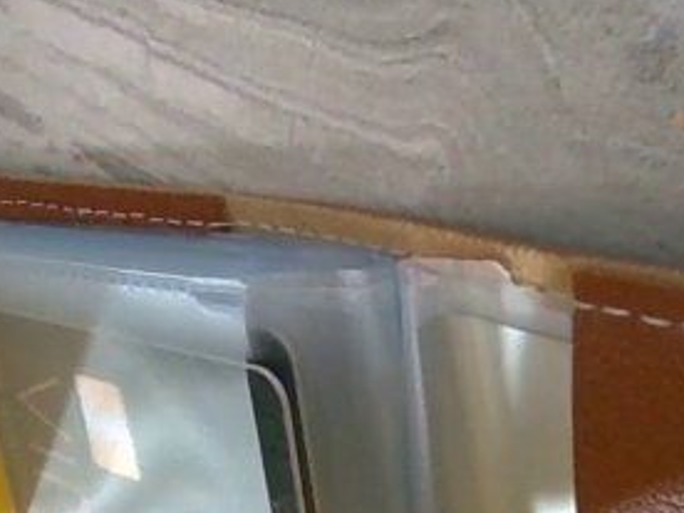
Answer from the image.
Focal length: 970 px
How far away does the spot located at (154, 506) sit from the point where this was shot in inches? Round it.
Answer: 4 inches
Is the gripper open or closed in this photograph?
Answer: Cannot be determined; no gripper visible
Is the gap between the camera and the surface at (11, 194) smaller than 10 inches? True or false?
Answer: true
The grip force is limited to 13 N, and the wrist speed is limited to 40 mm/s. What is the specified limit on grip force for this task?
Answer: 13 N
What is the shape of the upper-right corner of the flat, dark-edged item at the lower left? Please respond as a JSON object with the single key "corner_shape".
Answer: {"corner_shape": "rounded"}
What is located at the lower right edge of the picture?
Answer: Brown leather-like material with white stitching
